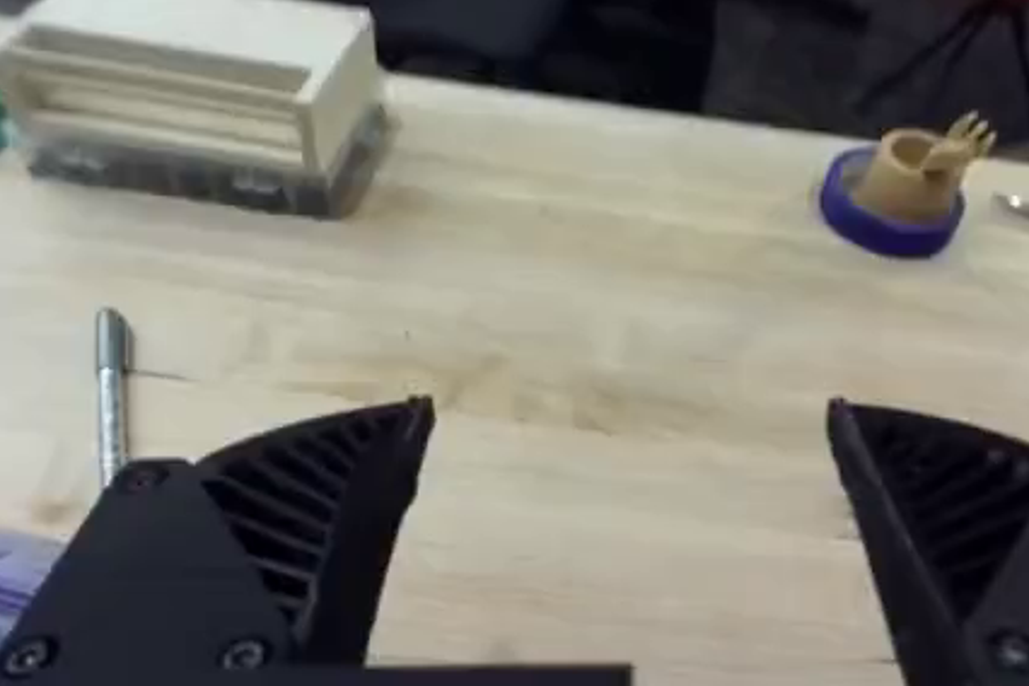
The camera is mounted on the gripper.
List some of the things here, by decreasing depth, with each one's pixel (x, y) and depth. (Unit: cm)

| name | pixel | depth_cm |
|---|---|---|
| blue tape roll | [841, 213] | 59.4 |
| silver pen | [114, 341] | 45.7 |

